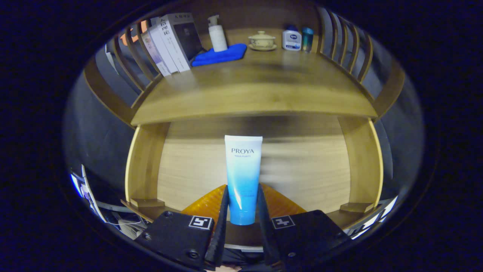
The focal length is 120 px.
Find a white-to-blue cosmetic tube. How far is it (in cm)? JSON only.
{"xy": [243, 146], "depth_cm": 11.6}
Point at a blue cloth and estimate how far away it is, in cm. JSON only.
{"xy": [210, 57], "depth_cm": 24.1}
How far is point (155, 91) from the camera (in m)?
0.226
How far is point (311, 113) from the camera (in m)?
0.149
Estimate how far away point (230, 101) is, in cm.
16.6
